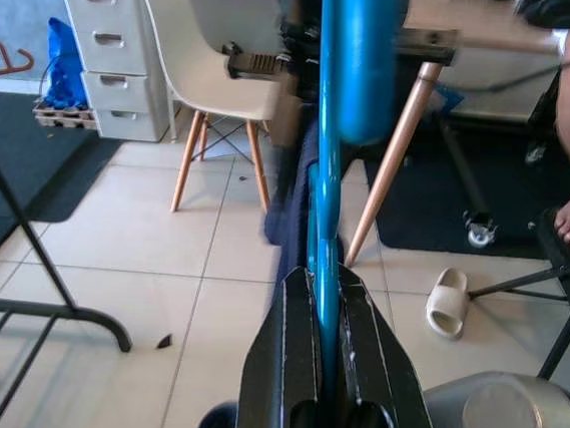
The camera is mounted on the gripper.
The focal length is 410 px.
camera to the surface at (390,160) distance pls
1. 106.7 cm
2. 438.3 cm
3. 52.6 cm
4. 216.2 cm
1
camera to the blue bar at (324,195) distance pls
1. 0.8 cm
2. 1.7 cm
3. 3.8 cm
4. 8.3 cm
4
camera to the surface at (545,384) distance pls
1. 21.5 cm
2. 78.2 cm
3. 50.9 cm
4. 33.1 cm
4
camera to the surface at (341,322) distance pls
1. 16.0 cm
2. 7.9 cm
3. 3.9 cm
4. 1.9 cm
2
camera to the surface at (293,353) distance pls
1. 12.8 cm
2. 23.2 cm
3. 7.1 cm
3
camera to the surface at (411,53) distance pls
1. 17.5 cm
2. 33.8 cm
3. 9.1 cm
1
